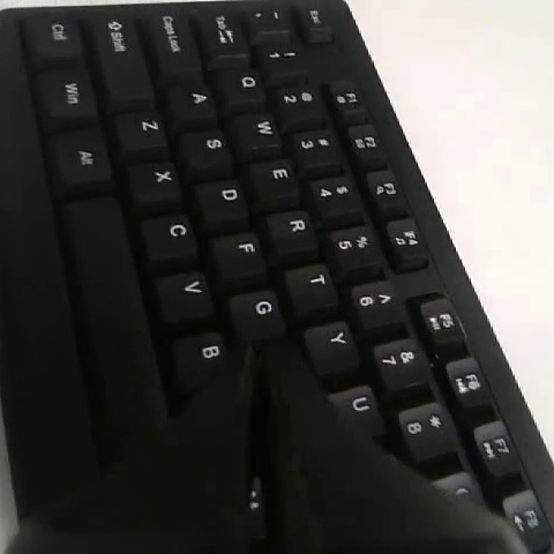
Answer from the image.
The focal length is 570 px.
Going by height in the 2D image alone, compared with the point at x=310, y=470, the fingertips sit higher.
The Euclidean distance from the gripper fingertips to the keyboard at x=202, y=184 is 82 millimeters.
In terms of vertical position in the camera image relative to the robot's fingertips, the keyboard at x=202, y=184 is further up.
